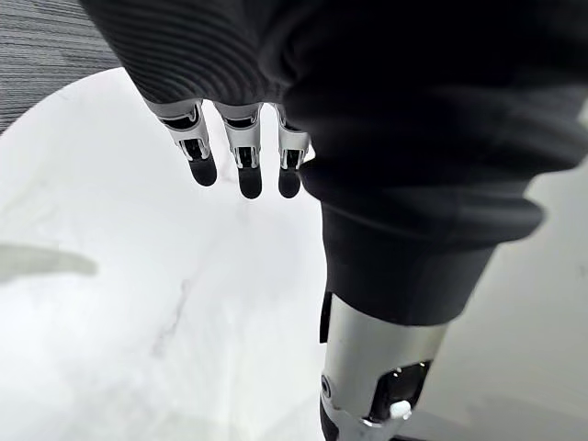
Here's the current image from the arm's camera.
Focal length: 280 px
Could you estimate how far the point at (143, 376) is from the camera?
9.8 in.

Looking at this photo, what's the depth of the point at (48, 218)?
8.5 in.

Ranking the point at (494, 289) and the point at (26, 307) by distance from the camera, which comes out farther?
The point at (494, 289).

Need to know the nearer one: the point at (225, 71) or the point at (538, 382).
The point at (225, 71).

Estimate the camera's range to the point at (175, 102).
4.1 in.

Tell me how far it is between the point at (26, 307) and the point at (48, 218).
2.7 in.

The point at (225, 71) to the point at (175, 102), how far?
1.5 in.

